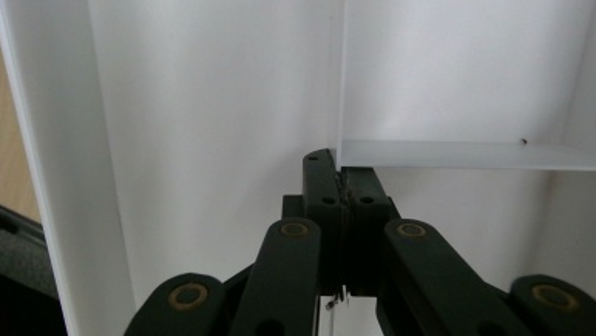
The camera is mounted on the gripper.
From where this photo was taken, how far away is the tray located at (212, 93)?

0.171 metres

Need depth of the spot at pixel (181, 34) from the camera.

0.165 metres

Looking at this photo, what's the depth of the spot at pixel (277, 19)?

0.161 metres

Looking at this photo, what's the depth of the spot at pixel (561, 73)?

0.161 metres

